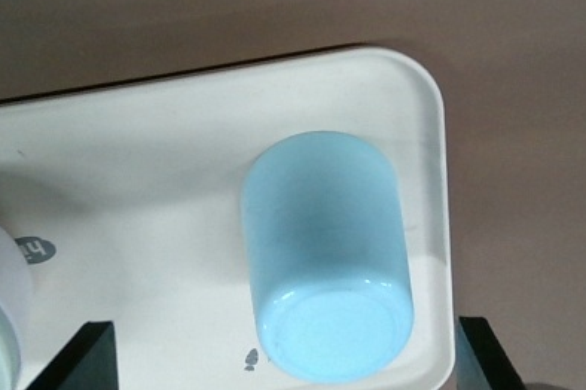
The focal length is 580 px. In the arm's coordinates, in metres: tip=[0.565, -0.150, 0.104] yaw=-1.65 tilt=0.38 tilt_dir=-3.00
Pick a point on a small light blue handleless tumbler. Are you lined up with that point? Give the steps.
Small light blue handleless tumbler: pixel (323, 224)
Spot straight below the gripper: (282, 174)
Gap right in the image ≈ 0.014 m
Gap up in the image ≈ -0.004 m
Image right, in the arm's axes = (cos(yaw), sin(yaw)) = (cos(-1.65), sin(-1.65)) = (-0.079, -0.997)
Image up, in the arm's axes = (-sin(yaw), cos(yaw)) = (0.997, -0.079)
Move = gap right × image right + gap up × image up = 0.014 × (-0.079, -0.997) + (-0.004) × (0.997, -0.079) = (-0.005, -0.014) m
New position = tip + move = (0.565, -0.150) + (-0.005, -0.014) = (0.560, -0.164) m
Length of the move = √((-0.005)² + (-0.014)²) = 0.015 m
Lined up (within 0.02 m)? 0.015 < 0.02, so yes
